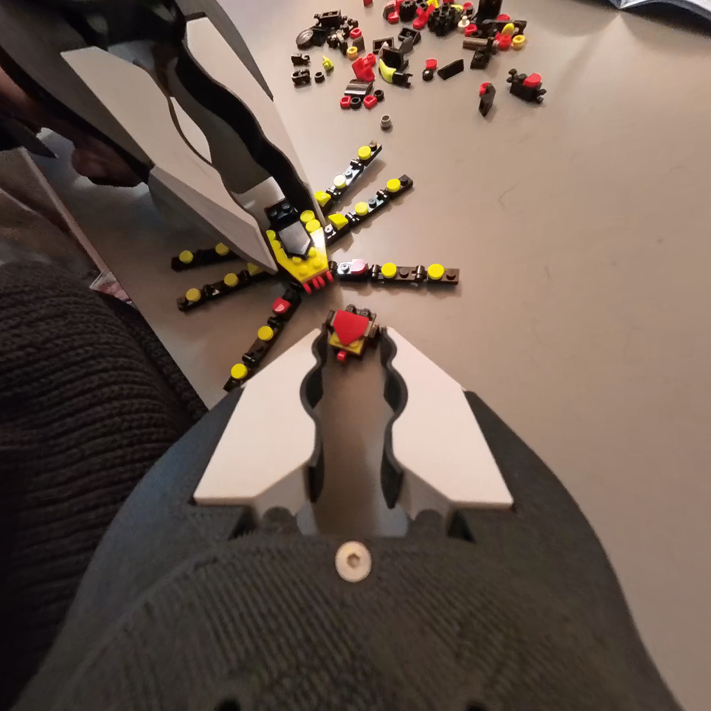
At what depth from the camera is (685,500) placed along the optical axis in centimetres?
11.6

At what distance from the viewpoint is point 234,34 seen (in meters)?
0.15

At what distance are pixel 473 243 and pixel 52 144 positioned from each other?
35.5cm

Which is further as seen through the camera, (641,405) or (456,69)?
(456,69)

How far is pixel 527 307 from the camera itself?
0.493 ft

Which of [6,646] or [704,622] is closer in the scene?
[6,646]

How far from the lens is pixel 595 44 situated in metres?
0.20

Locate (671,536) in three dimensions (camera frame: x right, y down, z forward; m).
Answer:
(0.120, 0.069, 0.113)

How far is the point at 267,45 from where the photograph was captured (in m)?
0.25

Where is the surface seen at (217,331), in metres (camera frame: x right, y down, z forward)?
(-0.081, -0.014, 0.174)

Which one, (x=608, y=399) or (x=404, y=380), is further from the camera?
(x=608, y=399)

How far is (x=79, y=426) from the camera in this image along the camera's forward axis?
0.12 metres

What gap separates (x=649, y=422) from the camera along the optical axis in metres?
0.13

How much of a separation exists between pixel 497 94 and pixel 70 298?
0.28 metres

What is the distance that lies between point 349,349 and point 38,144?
249 millimetres

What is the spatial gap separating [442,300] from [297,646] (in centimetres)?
14.7

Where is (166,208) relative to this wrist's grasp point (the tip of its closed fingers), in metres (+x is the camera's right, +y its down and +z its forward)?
(-0.102, -0.065, 0.008)

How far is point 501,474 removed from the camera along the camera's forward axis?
6.8 centimetres

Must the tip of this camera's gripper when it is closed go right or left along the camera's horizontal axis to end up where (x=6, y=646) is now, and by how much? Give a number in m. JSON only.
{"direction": "left", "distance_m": 0.097}

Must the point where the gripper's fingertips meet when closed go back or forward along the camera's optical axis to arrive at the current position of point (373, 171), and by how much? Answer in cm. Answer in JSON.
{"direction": "forward", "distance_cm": 4.1}

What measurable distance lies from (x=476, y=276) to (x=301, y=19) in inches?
11.37

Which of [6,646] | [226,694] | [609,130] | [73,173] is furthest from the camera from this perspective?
[73,173]

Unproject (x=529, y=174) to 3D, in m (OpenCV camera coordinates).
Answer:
(0.102, -0.105, 0.174)

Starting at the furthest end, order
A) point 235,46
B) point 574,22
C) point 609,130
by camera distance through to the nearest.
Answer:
point 574,22, point 609,130, point 235,46

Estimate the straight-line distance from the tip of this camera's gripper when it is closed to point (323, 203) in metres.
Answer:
0.08

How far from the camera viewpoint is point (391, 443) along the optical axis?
2.97 inches

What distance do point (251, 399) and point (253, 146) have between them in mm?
140
